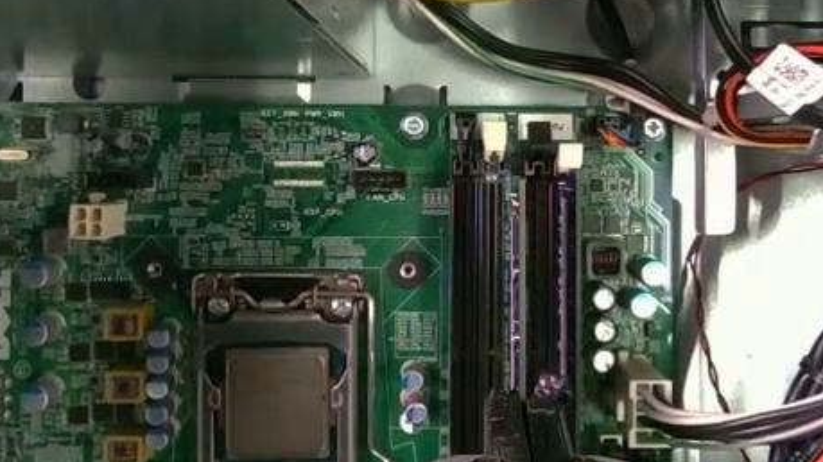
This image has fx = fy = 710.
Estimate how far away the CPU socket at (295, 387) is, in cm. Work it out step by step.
Actual size ≈ 4.6 cm
Edge pixels: (198, 387), (357, 387)
Apparent size = 357 − 198 = 159 px
Depth = focal length × actual size ÷ apparent size = 710 × 4.6 ÷ 159 = 20.5 cm
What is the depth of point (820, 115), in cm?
15.3
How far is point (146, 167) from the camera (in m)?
0.210
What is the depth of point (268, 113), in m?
0.213
